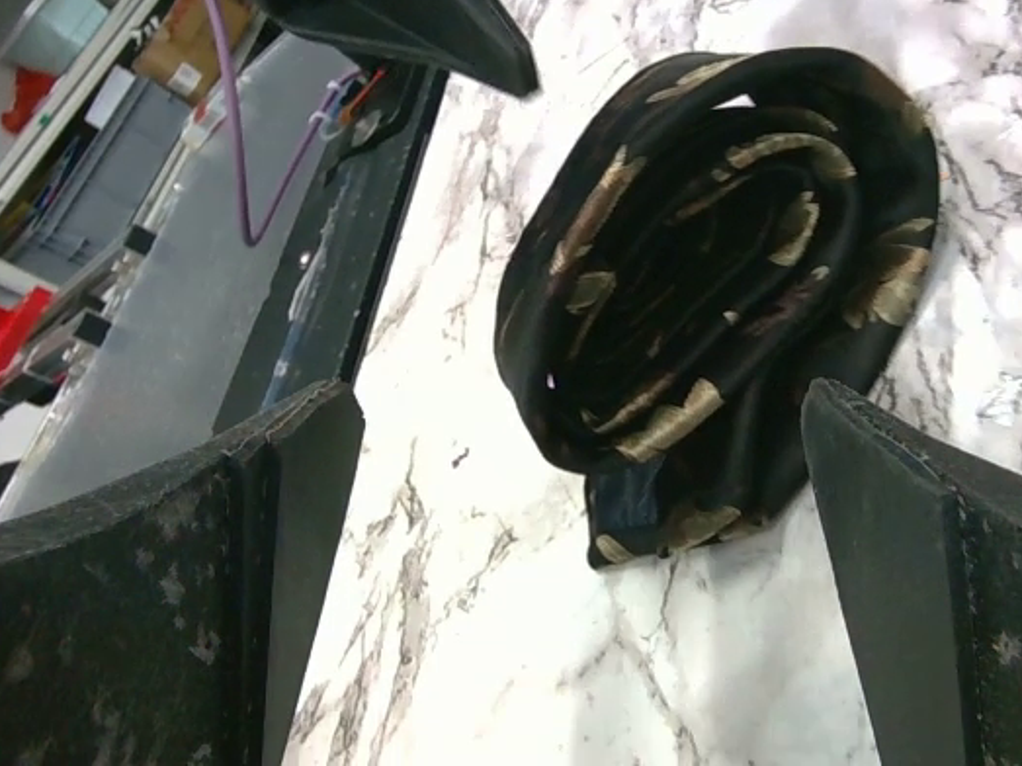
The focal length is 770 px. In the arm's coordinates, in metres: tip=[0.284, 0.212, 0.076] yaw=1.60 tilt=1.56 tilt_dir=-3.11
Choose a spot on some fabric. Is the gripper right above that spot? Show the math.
Fabric: at (723, 253)
Where the gripper would land: (658, 454)
Gap right in the picture ≈ 0.022 m
Gap up in the picture ≈ 0.046 m
Picture right, in the arm's axes = (cos(yaw), sin(yaw)) = (cos(1.60), sin(1.60)) = (-0.029, 1.000)
Picture up, in the arm's axes = (-sin(yaw), cos(yaw)) = (-1.000, -0.029)
Move = gap right × picture right + gap up × picture up = 0.022 × (-0.029, 1.000) + 0.046 × (-1.000, -0.029) = (-0.047, 0.021) m
Target = tip + move = (0.284, 0.212) + (-0.047, 0.021) = (0.237, 0.233) m
Length of the move = √((-0.047)² + 0.021²) = 0.051 m
Lined up (within 0.02 m)? 0.051 ≥ 0.02, so no
